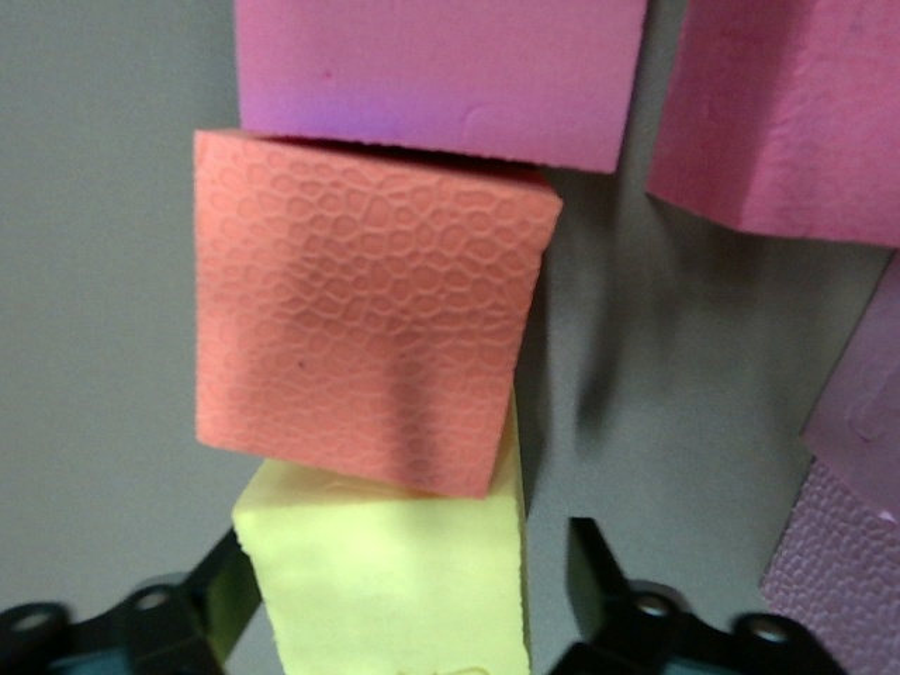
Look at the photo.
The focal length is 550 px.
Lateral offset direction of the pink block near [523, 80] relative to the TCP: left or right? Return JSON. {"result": "right"}
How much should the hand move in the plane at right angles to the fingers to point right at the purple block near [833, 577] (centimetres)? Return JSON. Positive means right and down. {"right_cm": 11.8, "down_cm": 0.3}
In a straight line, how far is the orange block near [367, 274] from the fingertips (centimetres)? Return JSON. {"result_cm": 10.4}
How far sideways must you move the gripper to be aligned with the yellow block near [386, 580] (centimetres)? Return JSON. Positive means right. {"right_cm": -0.5}
